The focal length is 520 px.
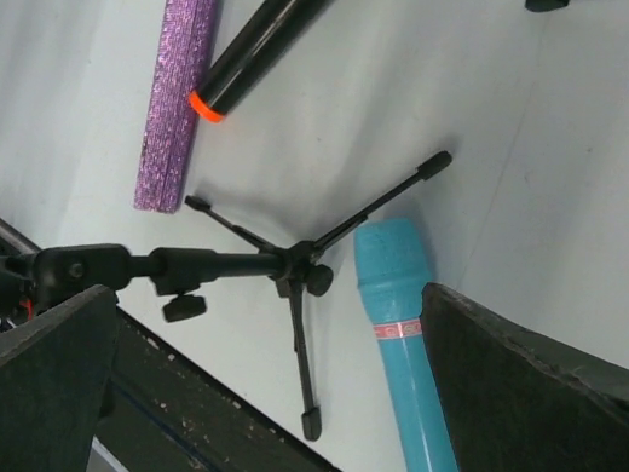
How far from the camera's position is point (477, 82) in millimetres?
336

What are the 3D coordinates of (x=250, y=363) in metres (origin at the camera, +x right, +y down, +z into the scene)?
(-0.051, 0.100, 0.406)

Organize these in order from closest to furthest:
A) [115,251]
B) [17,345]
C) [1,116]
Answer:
[17,345]
[115,251]
[1,116]

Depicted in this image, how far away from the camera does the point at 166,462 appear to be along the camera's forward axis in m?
0.435

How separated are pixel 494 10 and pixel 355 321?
220 millimetres

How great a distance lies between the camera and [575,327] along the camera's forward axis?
0.305 meters

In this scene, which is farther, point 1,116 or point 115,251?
point 1,116

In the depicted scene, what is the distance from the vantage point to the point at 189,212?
0.443 meters

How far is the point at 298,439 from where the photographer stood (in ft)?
1.270

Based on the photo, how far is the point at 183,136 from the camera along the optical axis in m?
0.426

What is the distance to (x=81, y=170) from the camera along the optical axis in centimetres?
51.4

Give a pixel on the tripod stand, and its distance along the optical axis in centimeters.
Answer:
[286,266], 34.1 centimeters

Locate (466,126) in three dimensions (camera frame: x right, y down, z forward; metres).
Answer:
(0.095, -0.069, 0.338)

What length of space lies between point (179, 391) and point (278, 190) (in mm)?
192

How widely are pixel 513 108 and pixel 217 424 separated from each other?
1.039 feet

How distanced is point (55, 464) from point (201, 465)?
0.348 metres

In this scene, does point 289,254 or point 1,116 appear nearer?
point 289,254

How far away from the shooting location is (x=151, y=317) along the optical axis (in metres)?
0.458
